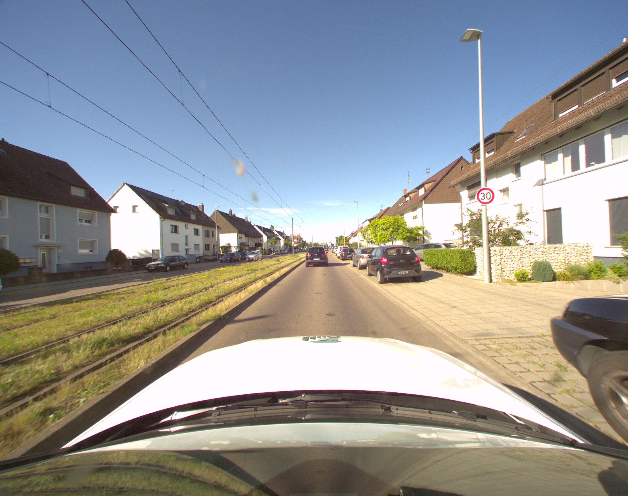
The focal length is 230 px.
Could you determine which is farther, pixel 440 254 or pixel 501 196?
pixel 501 196

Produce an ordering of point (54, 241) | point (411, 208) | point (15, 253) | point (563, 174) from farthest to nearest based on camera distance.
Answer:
point (411, 208) → point (54, 241) → point (15, 253) → point (563, 174)

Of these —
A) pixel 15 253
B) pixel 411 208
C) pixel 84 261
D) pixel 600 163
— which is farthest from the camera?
pixel 411 208

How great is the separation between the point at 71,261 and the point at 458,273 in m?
30.8

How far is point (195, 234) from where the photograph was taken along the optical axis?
43549 millimetres

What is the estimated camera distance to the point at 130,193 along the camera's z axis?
33148mm

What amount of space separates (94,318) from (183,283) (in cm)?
559

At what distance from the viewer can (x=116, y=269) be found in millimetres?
22897

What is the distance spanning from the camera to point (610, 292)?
2157mm

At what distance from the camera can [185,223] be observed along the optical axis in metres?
39.4

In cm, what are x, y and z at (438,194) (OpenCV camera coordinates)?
(1382, -589, 2699)

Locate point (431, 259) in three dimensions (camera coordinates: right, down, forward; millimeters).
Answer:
(6110, 657, 12705)

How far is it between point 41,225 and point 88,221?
456 centimetres

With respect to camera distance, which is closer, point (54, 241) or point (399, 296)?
point (399, 296)

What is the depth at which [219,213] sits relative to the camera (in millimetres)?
62545

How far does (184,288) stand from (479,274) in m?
11.4

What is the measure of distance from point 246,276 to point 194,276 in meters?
3.88

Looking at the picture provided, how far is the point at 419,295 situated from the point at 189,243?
41841mm

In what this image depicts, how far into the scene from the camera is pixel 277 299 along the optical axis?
699 centimetres

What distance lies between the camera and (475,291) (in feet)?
22.5

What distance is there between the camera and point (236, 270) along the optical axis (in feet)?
53.9

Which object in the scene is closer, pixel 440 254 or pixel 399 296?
pixel 399 296

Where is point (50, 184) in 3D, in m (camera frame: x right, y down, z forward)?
(-24.24, -5.50, 21.23)
